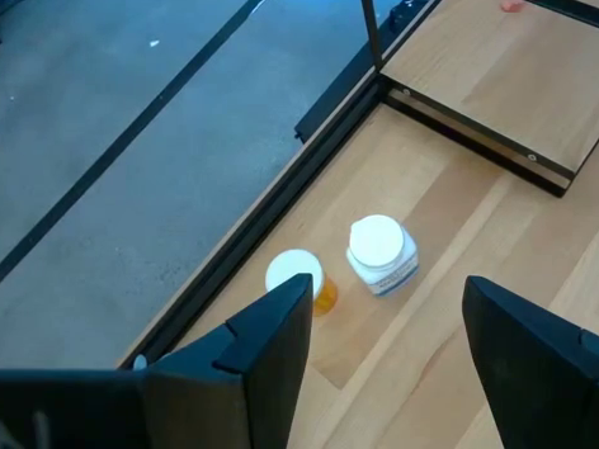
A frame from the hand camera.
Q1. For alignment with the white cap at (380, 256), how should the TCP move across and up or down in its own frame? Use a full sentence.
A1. Aligning the claw with the white cap at (380, 256) in the gripper's frame takes 1cm right and 6cm down.

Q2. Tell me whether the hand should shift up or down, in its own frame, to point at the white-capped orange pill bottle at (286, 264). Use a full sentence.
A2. To aim directly at the white-capped orange pill bottle at (286, 264), the end effector must shift, in its own frame, down.

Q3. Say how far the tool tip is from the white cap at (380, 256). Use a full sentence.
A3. The distance from the fingertips to the white cap at (380, 256) is 18cm.

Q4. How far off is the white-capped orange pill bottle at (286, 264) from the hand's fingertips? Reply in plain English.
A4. Distance from the fingertips to the white-capped orange pill bottle at (286, 264): 22cm.

